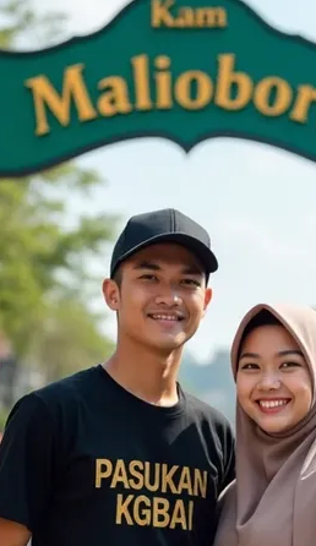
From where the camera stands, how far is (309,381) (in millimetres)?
3037

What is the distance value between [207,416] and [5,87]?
5.99 meters

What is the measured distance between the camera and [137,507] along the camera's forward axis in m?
3.06

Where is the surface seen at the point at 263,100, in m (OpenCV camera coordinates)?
(0.66, -1.08, 8.86)

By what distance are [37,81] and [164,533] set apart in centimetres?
624

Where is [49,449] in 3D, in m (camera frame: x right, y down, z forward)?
(-0.23, 0.38, 3.03)

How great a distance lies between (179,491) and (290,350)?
40cm

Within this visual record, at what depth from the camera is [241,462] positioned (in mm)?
3077

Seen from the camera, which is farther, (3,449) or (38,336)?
(38,336)

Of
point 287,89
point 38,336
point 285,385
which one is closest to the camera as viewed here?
point 285,385

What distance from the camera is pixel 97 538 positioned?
3.04m

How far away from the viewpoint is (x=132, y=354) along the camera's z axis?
3.21 metres

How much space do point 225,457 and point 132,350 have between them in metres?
0.36

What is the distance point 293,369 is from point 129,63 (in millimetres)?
6076

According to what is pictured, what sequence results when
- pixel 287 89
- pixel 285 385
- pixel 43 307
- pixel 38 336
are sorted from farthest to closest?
pixel 38 336
pixel 43 307
pixel 287 89
pixel 285 385

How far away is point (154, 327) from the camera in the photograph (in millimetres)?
3192

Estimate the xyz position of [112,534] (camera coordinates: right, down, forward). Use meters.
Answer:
(-0.10, 0.57, 3.04)

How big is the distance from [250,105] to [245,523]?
607 centimetres

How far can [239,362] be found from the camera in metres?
3.17

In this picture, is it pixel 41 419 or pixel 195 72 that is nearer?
pixel 41 419

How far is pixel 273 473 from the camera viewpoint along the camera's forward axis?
10.1 ft

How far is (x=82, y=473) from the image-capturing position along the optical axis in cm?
306
